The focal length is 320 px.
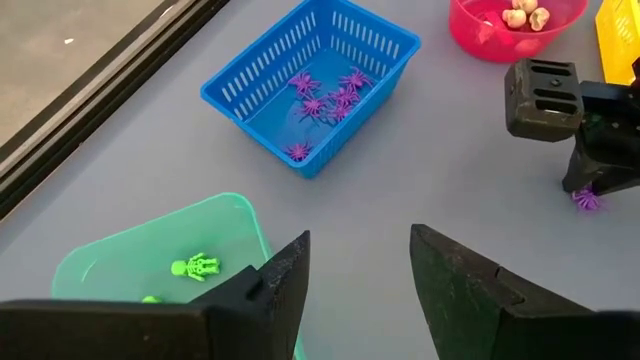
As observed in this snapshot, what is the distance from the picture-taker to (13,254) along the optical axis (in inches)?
10.68

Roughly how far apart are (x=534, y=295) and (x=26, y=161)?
1.252 ft

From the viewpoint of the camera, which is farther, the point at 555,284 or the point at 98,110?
the point at 98,110

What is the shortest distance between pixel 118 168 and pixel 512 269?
1.130 feet

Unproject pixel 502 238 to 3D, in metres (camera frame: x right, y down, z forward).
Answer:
(0.138, 0.043, 0.248)

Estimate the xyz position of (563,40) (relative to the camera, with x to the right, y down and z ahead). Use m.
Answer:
(0.244, -0.144, 0.324)

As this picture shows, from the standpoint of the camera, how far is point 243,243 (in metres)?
0.257

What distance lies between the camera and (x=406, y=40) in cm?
26.8

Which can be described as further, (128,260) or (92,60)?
(92,60)

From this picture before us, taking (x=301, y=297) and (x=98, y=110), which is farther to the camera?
(x=98, y=110)

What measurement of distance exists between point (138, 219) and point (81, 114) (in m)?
0.122

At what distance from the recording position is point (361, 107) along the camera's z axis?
0.240 meters

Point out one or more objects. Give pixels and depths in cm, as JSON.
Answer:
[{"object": "blue tray", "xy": [225, 89], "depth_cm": 27.0}, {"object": "pink bowl", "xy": [470, 29], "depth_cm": 30.0}]

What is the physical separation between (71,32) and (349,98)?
6.126ft

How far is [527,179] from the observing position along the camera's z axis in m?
0.266

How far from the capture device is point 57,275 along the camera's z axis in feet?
0.631

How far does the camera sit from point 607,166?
19.6 centimetres

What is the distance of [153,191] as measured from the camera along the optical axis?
11.25 inches
